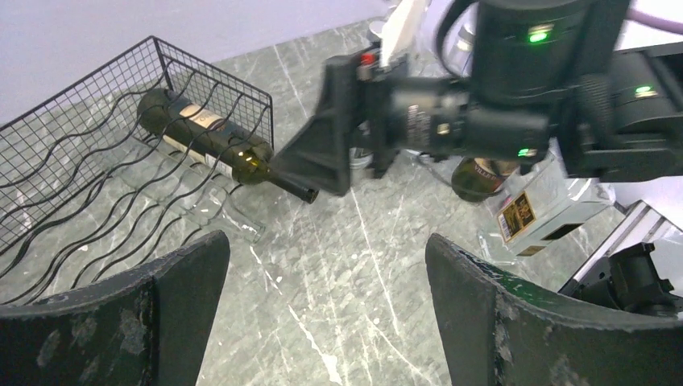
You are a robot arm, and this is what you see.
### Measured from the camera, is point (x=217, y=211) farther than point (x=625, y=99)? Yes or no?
Yes

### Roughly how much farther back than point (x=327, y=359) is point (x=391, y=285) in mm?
66 mm

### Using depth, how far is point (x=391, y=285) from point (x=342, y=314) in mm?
83 mm

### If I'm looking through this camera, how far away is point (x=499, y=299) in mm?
82 mm

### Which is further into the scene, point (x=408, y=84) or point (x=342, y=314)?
Point (x=342, y=314)

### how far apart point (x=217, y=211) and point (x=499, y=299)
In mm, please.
484 mm

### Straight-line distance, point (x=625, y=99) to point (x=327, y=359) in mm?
390 mm

